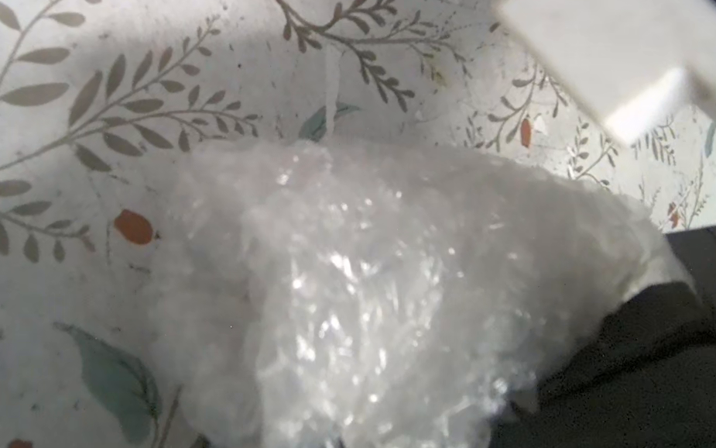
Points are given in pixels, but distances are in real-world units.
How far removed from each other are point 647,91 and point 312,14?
0.10m

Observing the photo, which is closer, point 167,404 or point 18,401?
point 18,401

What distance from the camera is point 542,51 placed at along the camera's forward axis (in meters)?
0.08

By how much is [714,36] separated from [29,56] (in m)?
0.12

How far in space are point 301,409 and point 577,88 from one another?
0.06 meters

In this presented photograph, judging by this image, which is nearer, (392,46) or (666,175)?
(392,46)

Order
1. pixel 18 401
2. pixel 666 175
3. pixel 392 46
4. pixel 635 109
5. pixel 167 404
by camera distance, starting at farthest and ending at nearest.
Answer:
pixel 666 175, pixel 392 46, pixel 167 404, pixel 18 401, pixel 635 109

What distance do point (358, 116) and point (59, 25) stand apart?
87 millimetres

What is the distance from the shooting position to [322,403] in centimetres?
8.8

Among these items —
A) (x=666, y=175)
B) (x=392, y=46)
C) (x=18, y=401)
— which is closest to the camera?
(x=18, y=401)

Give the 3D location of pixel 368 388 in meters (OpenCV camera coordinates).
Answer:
(0.001, 0.026, 0.097)

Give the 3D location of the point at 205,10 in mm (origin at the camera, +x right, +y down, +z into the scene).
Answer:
(-39, -51, 123)

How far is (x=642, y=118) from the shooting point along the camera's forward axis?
0.08 meters

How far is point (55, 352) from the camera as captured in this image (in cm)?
10.5

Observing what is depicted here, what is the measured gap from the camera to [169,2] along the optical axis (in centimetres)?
11.7

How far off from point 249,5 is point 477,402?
10.2 cm

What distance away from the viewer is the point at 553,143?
228 mm

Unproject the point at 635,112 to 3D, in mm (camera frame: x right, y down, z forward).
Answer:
(37, -15, 78)

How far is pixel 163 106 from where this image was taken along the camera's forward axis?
11.7cm

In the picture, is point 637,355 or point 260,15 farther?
point 260,15

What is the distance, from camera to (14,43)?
0.10m

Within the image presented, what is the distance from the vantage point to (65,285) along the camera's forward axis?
0.10m
